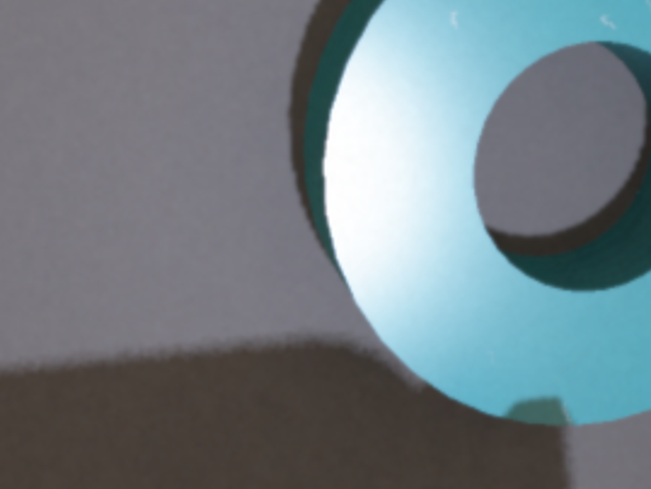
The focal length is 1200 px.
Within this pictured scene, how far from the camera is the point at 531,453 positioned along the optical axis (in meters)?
0.177

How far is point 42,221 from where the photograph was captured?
158mm

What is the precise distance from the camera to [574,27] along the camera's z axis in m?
0.143

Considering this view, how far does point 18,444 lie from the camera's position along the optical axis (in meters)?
0.165

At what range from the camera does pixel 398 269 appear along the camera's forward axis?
147mm

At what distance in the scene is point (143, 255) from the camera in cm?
16.1

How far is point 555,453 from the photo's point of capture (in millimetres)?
178

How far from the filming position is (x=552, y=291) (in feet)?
0.495
